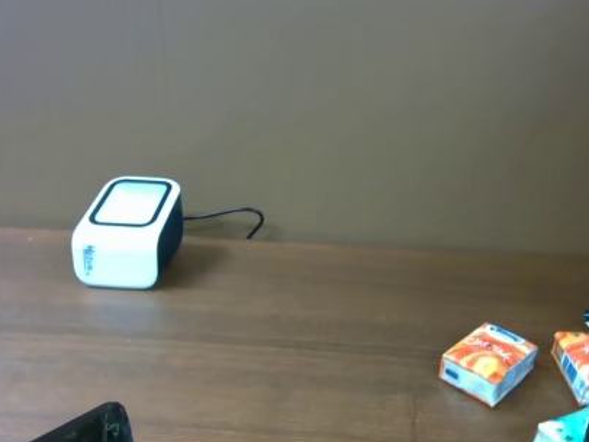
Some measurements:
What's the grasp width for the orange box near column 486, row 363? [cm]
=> 5.8
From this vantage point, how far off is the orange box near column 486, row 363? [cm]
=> 37.5
